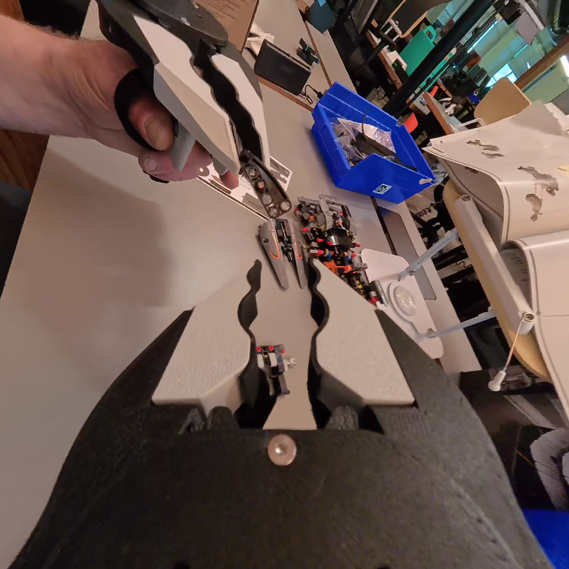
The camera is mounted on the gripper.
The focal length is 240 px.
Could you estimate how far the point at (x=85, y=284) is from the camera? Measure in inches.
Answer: 8.6 inches.
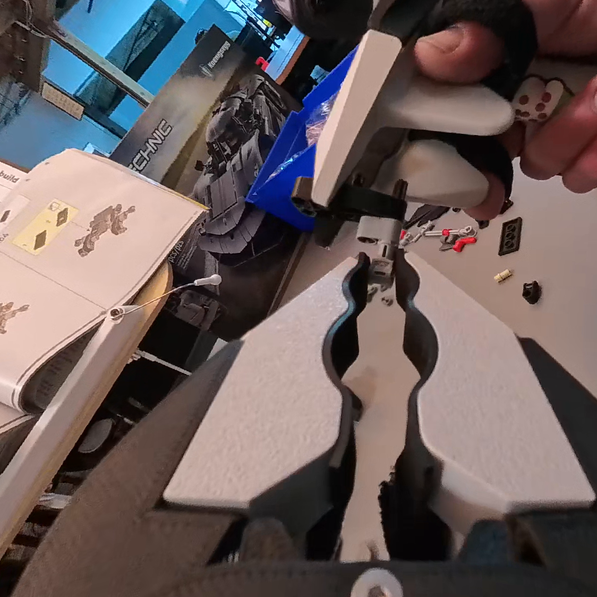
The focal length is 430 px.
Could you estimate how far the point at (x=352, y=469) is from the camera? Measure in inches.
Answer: 11.9 inches.
